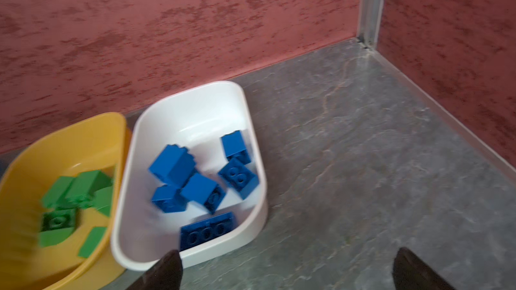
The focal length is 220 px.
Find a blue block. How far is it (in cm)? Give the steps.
Position in the image: (205, 230)
Edges: (180, 239), (235, 220)
Size in the image = √((235 - 180)² + (239 - 220)²) = 58 px
Real size ≈ 6.7 cm
Depth = focal length × real size / size in the image = 220 × 6.7 / 58 = 25.4 cm
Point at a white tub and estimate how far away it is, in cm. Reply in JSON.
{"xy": [188, 120], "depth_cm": 37.9}
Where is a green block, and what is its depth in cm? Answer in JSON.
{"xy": [96, 232], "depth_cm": 25.9}
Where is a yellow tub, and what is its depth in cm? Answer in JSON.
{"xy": [34, 279], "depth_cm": 26.7}
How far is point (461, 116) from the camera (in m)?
0.369
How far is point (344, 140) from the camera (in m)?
0.328
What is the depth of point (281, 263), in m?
0.241
